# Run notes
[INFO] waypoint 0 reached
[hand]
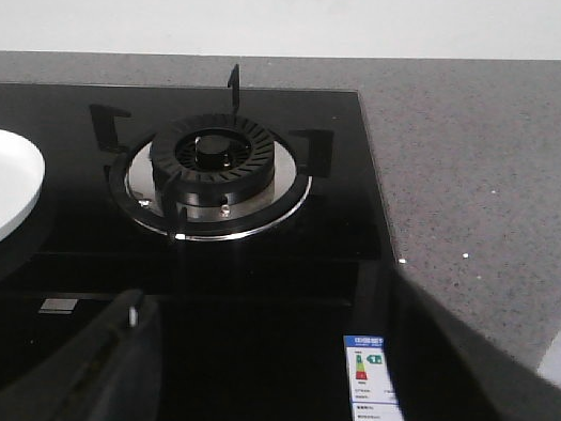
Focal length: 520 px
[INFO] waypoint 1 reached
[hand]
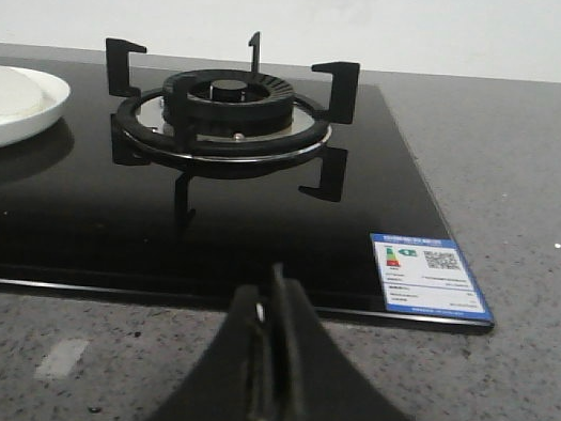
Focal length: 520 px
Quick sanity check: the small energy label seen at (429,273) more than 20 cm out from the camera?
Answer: Yes
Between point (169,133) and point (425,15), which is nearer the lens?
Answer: Point (169,133), it seems.
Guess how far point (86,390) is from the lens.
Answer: Approximately 19.4 cm.
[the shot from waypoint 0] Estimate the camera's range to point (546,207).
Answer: Roughly 47.1 cm.
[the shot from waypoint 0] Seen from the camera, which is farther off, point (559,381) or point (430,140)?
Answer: I'd go with point (430,140).
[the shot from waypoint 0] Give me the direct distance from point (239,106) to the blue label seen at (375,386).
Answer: Roughly 34.9 cm.
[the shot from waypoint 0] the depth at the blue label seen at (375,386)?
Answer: Around 32.8 cm.
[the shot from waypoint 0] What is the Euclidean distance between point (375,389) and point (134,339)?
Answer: About 26.2 cm apart.
